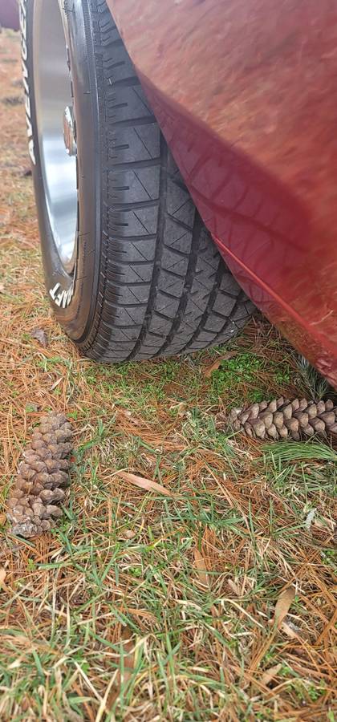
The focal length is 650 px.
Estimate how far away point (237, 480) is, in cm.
72.3
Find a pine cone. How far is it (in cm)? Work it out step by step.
Position in the image: (42, 478)
Opposite edges: (24, 536), (59, 414)
Apparent size = sqrt((59 - 24)^2 + (536 - 414)^2) = 127 px
Actual size: about 13.3 cm
Depth = focal length * actual size / apparent size = 650 * 13.3 / 127 = 68.1 cm
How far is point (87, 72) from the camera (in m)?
0.612
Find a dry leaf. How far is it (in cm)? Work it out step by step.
Position in the image: (126, 663)
Opposite edges: (99, 718), (130, 630)
Apparent size = sqrt((130 - 99)^2 + (718 - 630)^2) = 93 px
Actual size: about 8.1 cm
Depth = focal length * actual size / apparent size = 650 * 8.1 / 93 = 56.6 cm
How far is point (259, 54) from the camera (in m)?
0.455
